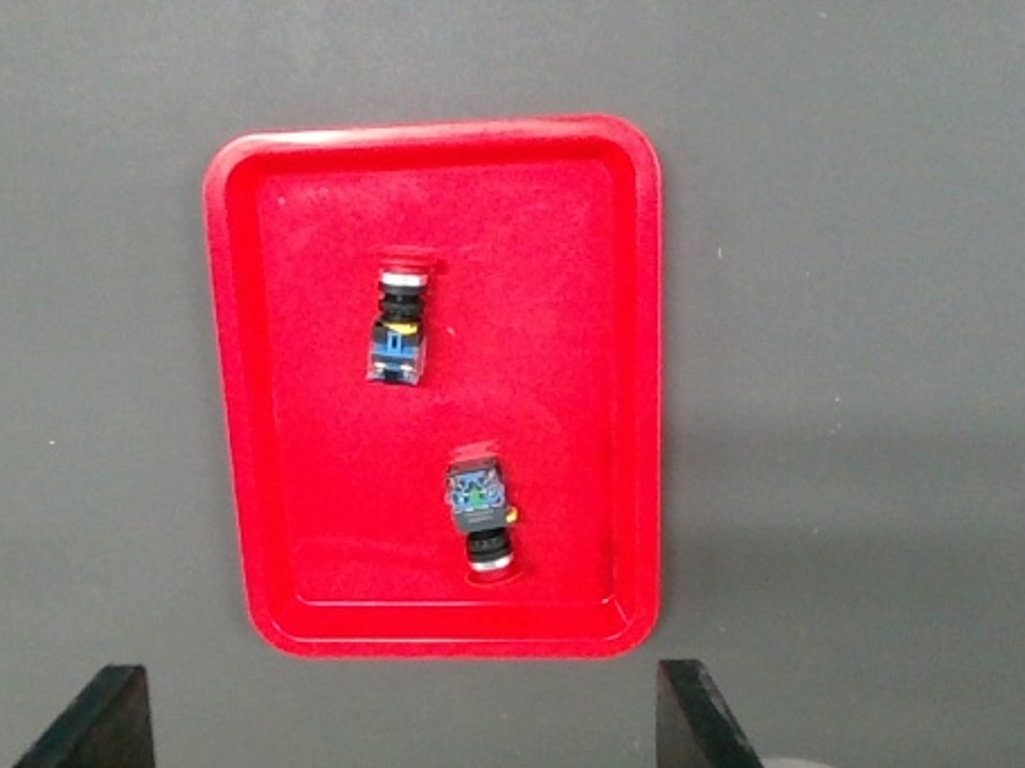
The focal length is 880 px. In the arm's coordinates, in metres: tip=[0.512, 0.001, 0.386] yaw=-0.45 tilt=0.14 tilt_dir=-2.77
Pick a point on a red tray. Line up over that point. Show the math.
Red tray: pixel (532, 212)
Spot straight below the gripper: (505, 370)
Error right in the picture ≈ 0.017 m
Error up in the picture ≈ 0.097 m
Picture right, in the arm's axes = (cos(yaw), sin(yaw)) = (cos(-0.45), sin(-0.45)) = (0.900, -0.435)
Picture up, in the arm's axes = (-sin(yaw), cos(yaw)) = (0.435, 0.900)
Move = error right · picture right + error up · picture up = 0.017 · (0.900, -0.435) + 0.097 · (0.435, 0.900) = (0.057, 0.080) m
New position = tip + move = (0.512, 0.001) + (0.057, 0.080) = (0.569, 0.081) m
Length of the move = √(0.057² + 0.080²) = 0.098 m
Already lined up (within 0.02 m)? 0.098 ≥ 0.02, so no
